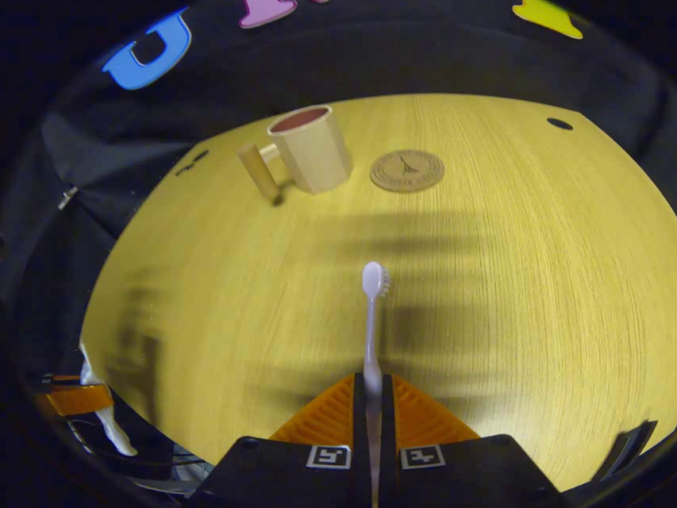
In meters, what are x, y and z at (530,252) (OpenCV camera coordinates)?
(0.168, -0.005, 0.178)

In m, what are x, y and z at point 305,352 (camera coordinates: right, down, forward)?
(-0.027, 0.089, 0.189)

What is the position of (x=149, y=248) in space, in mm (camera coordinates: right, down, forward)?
(-366, -21, 392)

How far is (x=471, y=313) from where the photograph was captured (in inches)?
6.58

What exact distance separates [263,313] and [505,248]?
230 mm

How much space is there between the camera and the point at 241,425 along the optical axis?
16.0 centimetres

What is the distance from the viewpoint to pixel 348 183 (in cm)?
29.9

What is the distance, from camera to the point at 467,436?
0.206ft

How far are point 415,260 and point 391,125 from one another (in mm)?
298

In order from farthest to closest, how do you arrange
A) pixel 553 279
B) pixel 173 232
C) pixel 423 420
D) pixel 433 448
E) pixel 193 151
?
1. pixel 193 151
2. pixel 173 232
3. pixel 553 279
4. pixel 423 420
5. pixel 433 448

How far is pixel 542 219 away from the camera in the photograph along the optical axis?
0.192m

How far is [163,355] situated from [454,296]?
32.3 cm

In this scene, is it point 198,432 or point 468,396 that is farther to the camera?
point 198,432

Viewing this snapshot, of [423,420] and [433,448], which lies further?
[423,420]

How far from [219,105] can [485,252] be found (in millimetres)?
732

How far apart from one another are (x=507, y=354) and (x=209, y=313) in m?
0.281

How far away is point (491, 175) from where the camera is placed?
24.5cm

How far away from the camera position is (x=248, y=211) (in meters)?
0.328

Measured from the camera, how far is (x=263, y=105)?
0.525 metres

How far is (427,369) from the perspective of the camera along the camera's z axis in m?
0.154

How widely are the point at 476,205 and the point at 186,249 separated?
1.247 ft

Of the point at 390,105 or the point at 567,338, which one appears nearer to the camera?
the point at 567,338

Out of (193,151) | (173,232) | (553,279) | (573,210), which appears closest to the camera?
(553,279)
